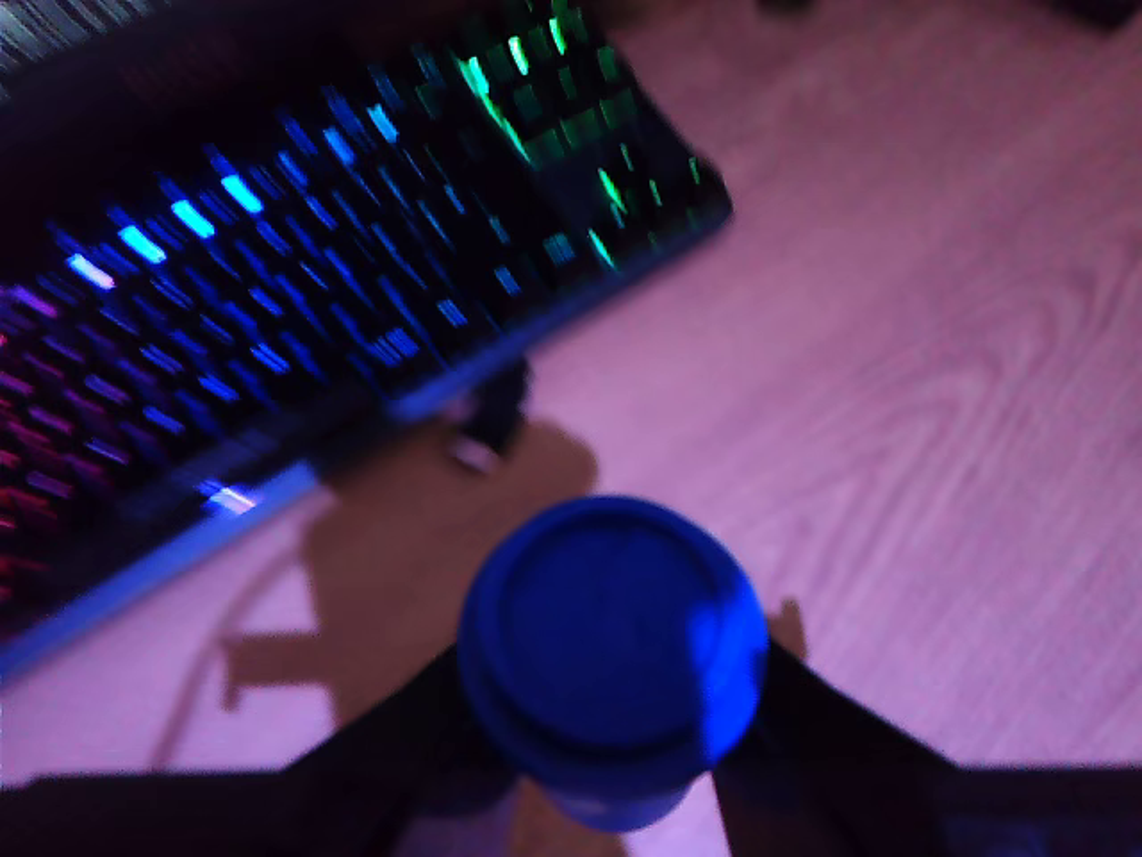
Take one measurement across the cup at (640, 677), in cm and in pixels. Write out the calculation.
Physical span ≈ 2.9 cm
Edges: (502, 543), (722, 757)
Apparent span = sqrt((722 - 502)^2 + (757 - 543)^2) = 307 px
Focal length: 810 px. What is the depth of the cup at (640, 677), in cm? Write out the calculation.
Depth = focal length * physical span / apparent span = 810 * 2.9 / 307 = 7.7 cm
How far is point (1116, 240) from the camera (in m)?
0.36
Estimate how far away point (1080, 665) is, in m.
0.28
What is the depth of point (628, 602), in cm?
7.9
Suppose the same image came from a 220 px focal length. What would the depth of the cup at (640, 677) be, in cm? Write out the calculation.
Depth = focal length * physical span / apparent span = 220 * 2.9 / 307 = 2.1 cm
